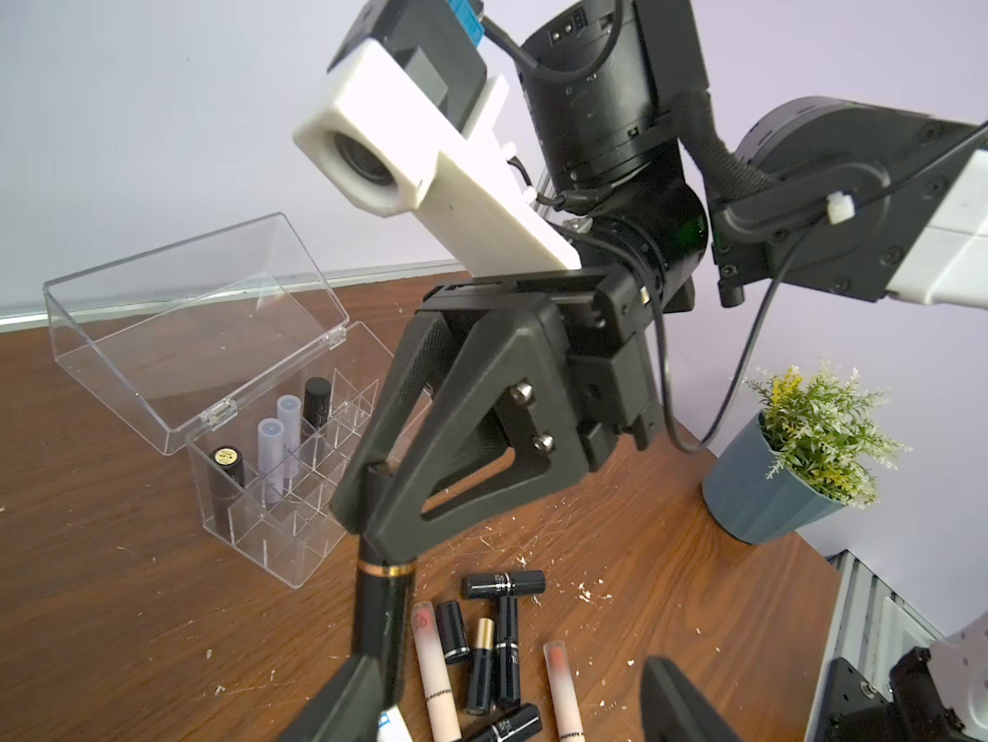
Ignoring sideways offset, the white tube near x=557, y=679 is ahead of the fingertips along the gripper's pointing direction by 0.16 m.
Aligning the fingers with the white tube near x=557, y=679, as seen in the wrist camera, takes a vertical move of 0.24 m down.
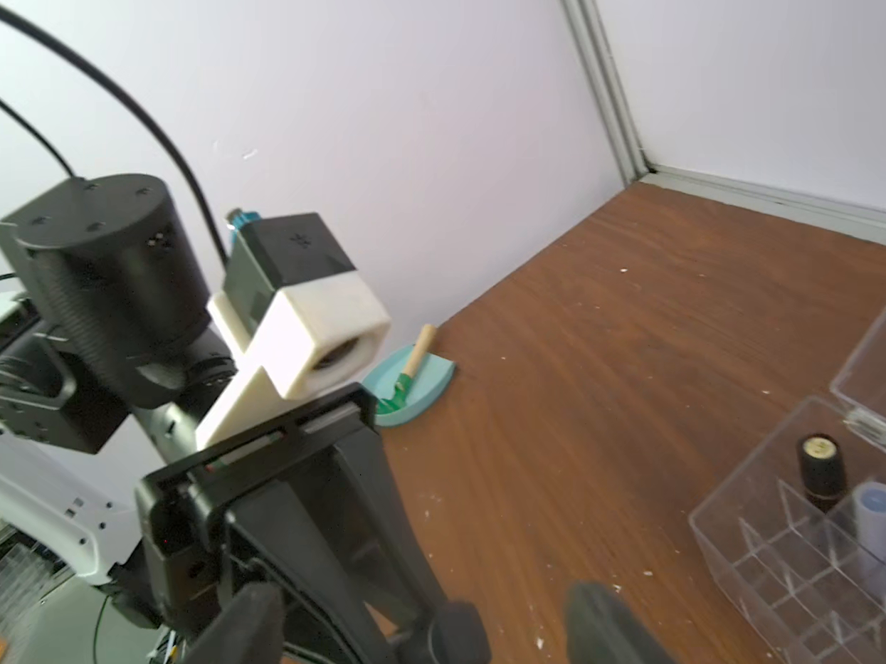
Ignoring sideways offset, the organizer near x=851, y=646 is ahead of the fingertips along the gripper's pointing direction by 0.10 m.
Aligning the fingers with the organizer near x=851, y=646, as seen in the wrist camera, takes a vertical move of 0.17 m down.
